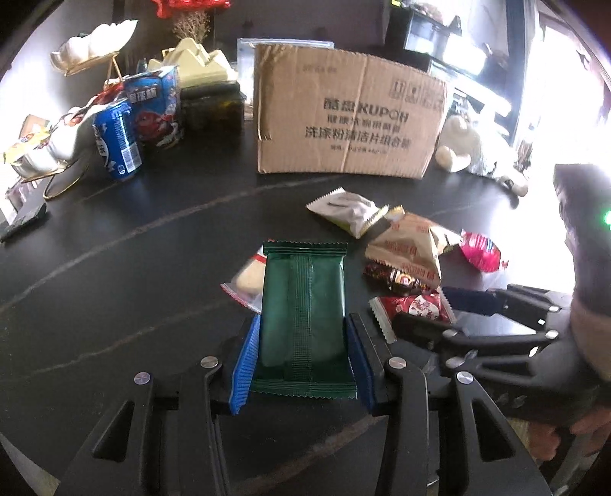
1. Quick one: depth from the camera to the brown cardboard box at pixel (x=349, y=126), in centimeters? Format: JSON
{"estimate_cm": 22.2}
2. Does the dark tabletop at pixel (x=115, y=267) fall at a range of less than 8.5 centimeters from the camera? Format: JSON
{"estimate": false}
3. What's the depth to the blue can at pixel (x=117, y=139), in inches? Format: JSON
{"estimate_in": 7.8}
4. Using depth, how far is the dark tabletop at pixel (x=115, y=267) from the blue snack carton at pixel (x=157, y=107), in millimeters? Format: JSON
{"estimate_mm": 246}
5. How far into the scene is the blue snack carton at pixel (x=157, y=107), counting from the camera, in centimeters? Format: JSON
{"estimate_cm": 23.9}
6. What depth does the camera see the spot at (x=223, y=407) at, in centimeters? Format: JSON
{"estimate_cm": 6.3}
